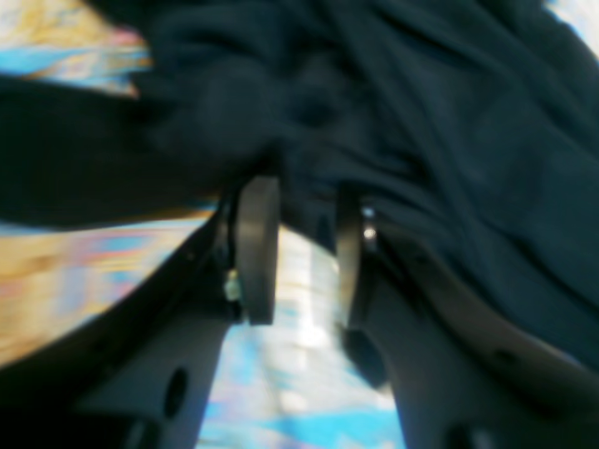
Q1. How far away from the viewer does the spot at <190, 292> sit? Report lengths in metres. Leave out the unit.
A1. 0.071

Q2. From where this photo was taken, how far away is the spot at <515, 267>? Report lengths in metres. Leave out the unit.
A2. 0.159

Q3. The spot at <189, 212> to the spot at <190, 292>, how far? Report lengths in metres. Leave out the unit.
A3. 0.088

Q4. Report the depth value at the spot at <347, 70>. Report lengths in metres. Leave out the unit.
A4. 0.161

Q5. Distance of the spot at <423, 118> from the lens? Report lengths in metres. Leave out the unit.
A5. 0.157

